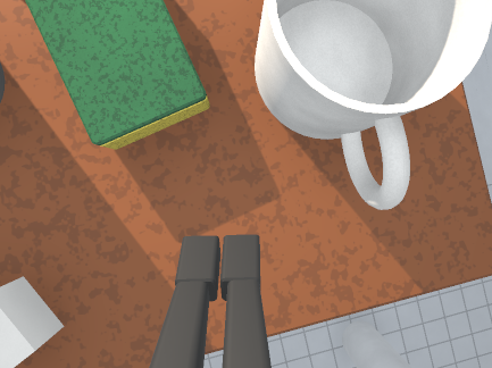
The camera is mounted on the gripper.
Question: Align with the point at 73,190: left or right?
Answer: Left

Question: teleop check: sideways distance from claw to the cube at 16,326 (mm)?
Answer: 99 millimetres to the left

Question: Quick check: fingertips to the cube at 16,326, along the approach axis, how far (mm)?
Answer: About 41 millimetres

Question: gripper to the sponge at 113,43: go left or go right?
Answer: Left

